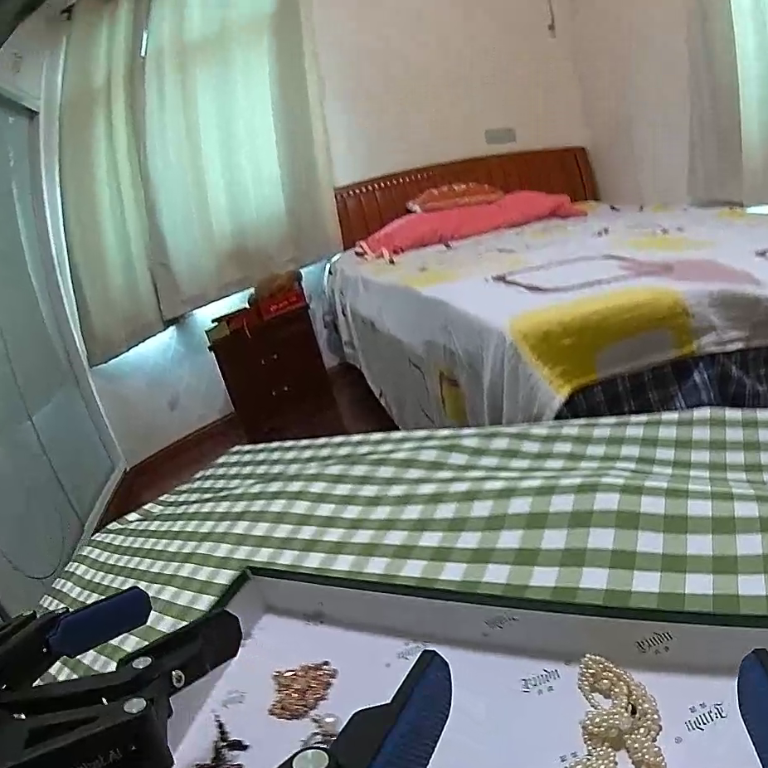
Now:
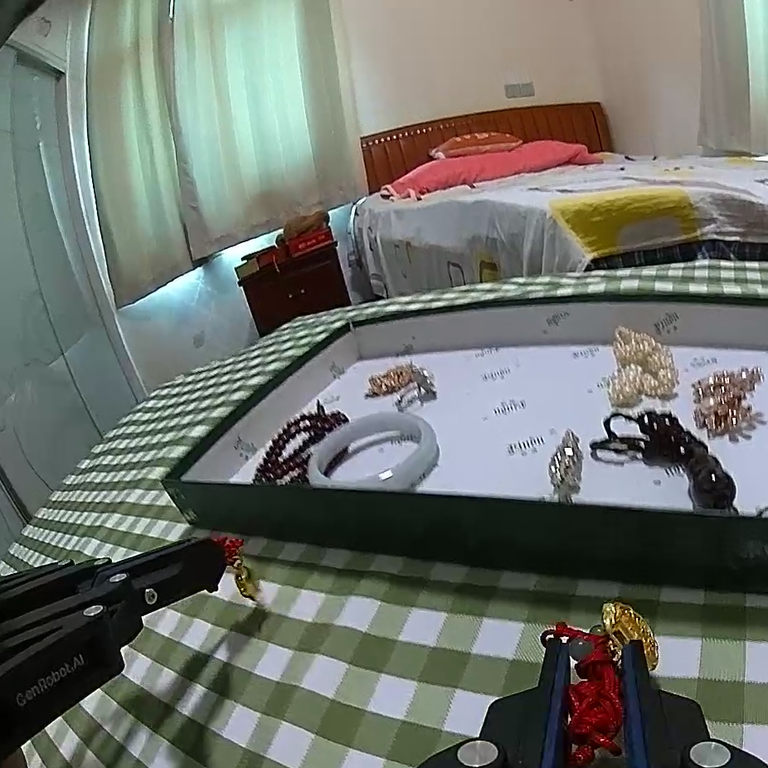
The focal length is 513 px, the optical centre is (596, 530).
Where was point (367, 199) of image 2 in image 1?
[341, 256]
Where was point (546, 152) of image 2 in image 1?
[527, 205]
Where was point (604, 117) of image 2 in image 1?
[588, 162]
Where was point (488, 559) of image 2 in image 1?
out of view
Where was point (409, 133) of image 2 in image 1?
[385, 184]
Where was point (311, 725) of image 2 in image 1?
out of view
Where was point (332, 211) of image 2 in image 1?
[306, 269]
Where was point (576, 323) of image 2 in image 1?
[528, 629]
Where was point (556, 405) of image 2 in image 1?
out of view
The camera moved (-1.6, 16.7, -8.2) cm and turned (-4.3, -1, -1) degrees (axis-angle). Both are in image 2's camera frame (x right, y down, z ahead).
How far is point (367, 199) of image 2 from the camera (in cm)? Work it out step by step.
Same point in image 1: (341, 256)
Lens distortion: too large to triangulate
Depth ≈ 181.7 cm
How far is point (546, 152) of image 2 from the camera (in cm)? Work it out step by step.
Same point in image 1: (527, 205)
Lens distortion: too large to triangulate
Depth ≈ 181.8 cm
